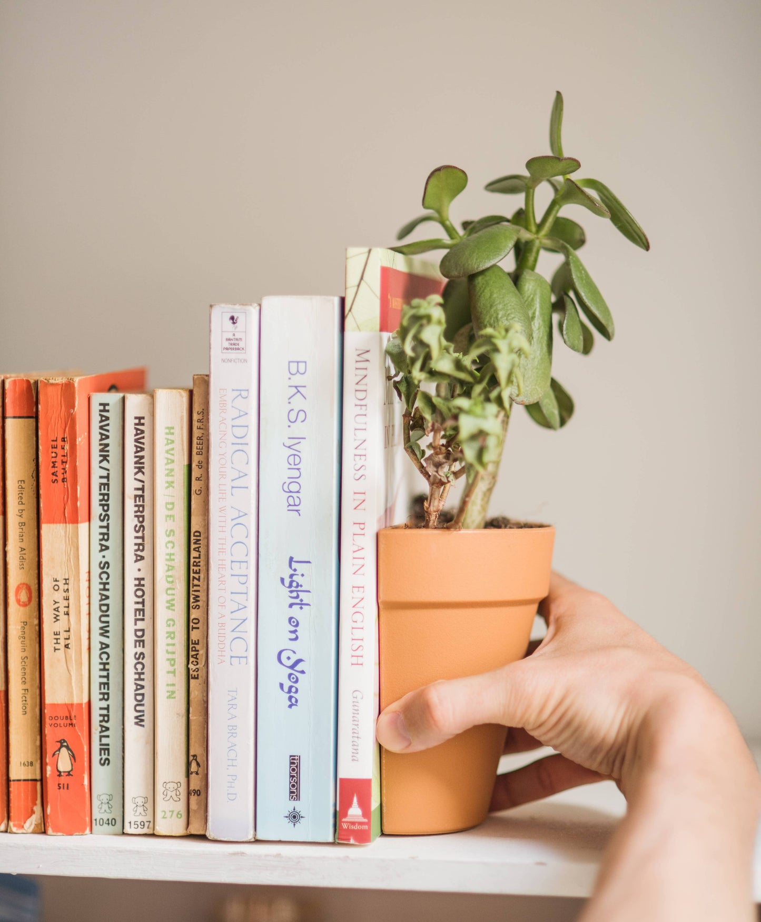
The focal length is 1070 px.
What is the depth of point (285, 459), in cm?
41.4
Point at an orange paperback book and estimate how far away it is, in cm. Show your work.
Pixel: (68, 593)
Opposite edges: (61, 832), (72, 379)
Size in the image = sqrt((72 - 61)^2 + (832 - 379)^2) = 453 px
True size: about 18.1 cm
Distance = focal length * true size / size in the image = 1070 * 18.1 / 453 = 42.8 cm
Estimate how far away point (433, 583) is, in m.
0.412
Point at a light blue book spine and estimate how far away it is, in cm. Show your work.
Pixel: (297, 566)
Opposite edges: (293, 839), (300, 297)
Size in the image = sqrt((300 - 293)^2 + (839 - 297)^2) = 542 px
True size: about 21.0 cm
Distance = focal length * true size / size in the image = 1070 * 21.0 / 542 = 41.5 cm
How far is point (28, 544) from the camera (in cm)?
43.1
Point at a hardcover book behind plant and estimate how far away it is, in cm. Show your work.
Pixel: (369, 511)
Opposite edges: (351, 838), (383, 252)
Size in the image = sqrt((383 - 351)^2 + (838 - 252)^2) = 587 px
True size: about 22.7 cm
Distance = focal length * true size / size in the image = 1070 * 22.7 / 587 = 41.4 cm
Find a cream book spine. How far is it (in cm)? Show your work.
Pixel: (171, 610)
Opposite edges: (171, 389), (171, 832)
Size in the image = 832 - 389 = 443 px
True size: about 17.5 cm
Distance = focal length * true size / size in the image = 1070 * 17.5 / 443 = 42.3 cm
